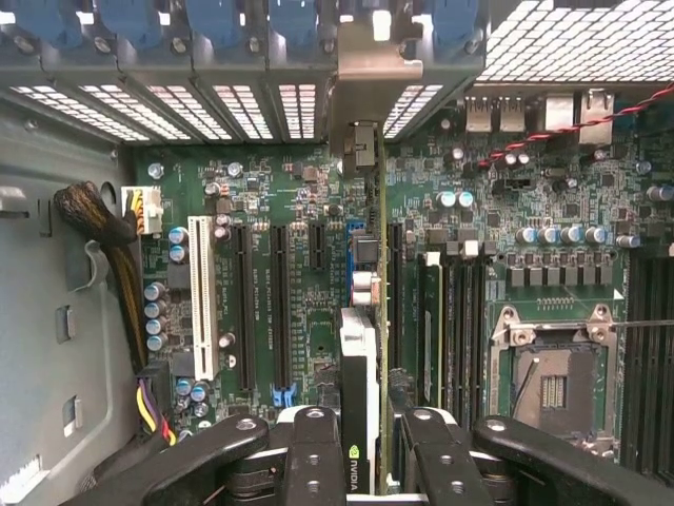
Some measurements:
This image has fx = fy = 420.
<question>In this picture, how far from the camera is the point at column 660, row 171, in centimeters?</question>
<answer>23.6 cm.</answer>
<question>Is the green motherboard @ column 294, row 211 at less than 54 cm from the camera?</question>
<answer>Yes.</answer>
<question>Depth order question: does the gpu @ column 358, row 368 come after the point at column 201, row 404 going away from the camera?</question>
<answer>No.</answer>
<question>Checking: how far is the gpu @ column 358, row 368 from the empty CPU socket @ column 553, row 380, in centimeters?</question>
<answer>16.7 cm.</answer>
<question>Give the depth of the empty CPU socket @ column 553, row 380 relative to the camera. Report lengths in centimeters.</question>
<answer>24.0 cm.</answer>
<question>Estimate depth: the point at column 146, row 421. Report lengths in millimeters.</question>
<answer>194 mm.</answer>
